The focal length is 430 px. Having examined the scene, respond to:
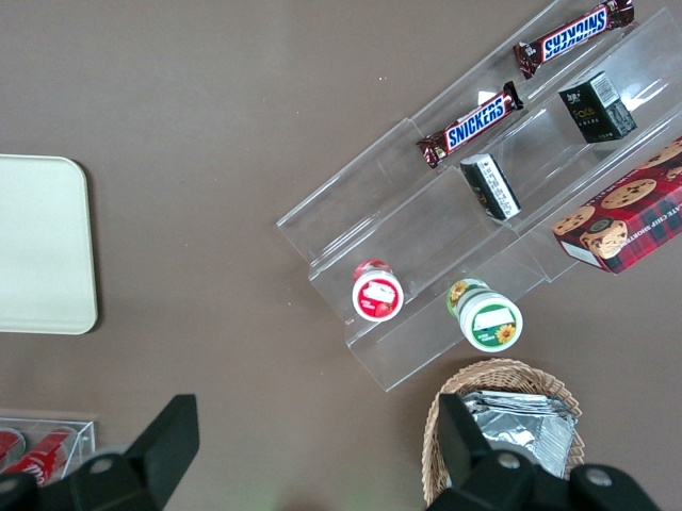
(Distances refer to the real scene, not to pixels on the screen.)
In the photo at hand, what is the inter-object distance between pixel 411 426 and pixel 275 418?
0.213 metres

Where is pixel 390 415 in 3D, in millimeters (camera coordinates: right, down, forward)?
(67, 254, 658)

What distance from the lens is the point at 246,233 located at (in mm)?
601

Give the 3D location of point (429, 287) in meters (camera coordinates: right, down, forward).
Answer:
(0.116, 0.050, 0.596)

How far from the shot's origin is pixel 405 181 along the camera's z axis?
1.923 ft

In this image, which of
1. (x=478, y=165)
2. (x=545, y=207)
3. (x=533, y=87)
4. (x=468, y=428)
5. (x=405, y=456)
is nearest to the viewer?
(x=468, y=428)

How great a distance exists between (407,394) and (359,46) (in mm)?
504

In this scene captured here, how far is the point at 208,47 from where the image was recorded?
550mm

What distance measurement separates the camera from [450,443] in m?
0.126

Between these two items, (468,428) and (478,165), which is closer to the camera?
(468,428)

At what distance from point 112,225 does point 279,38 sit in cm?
34.5

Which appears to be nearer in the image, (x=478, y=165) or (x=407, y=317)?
(x=478, y=165)

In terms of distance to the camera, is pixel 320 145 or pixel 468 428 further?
pixel 320 145

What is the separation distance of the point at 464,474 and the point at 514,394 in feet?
1.779

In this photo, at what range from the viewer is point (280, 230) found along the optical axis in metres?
0.598

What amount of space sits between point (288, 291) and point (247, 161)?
19.3 centimetres

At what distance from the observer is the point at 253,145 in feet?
1.887

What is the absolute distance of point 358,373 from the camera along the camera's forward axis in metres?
0.644

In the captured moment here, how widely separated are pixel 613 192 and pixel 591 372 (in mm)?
367

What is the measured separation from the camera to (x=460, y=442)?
0.369 feet

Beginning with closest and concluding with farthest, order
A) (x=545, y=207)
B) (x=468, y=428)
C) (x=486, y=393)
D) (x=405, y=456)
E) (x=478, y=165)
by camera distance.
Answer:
(x=468, y=428)
(x=478, y=165)
(x=545, y=207)
(x=486, y=393)
(x=405, y=456)

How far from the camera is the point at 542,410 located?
1.905 feet

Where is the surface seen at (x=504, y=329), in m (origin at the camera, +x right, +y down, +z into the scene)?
(0.137, 0.068, 0.370)
